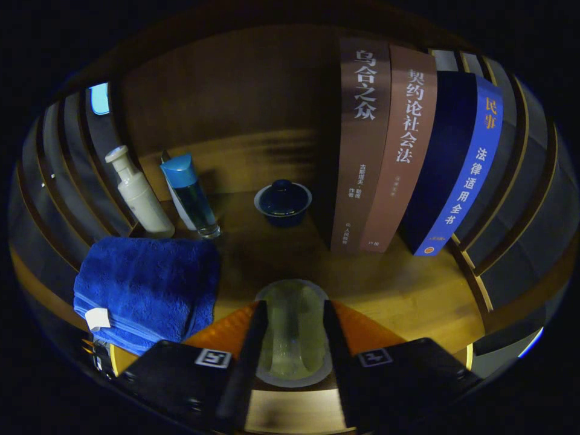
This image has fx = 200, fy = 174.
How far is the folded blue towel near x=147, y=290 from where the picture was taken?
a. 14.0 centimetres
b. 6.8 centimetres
a
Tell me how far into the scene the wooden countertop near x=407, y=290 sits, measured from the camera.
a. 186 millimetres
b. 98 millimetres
a
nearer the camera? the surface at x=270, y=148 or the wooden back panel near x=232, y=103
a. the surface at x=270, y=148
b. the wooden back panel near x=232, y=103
b
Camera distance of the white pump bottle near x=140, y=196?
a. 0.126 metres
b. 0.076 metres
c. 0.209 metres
c
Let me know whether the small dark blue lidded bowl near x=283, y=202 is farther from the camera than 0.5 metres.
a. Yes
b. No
b
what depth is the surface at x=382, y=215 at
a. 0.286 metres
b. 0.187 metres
b
